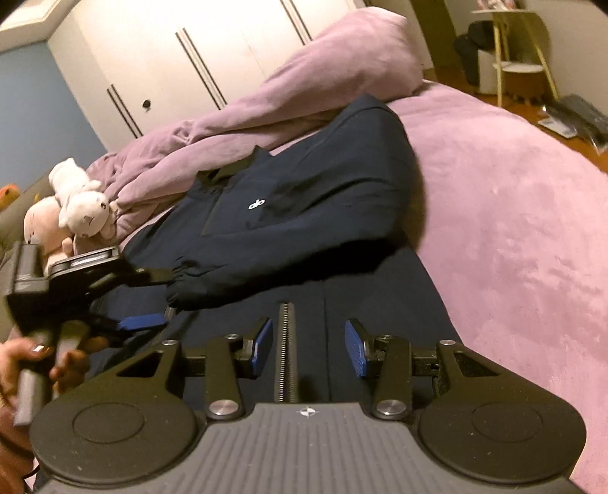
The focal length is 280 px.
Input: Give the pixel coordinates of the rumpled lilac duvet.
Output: (235, 122)
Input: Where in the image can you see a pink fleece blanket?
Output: (512, 227)
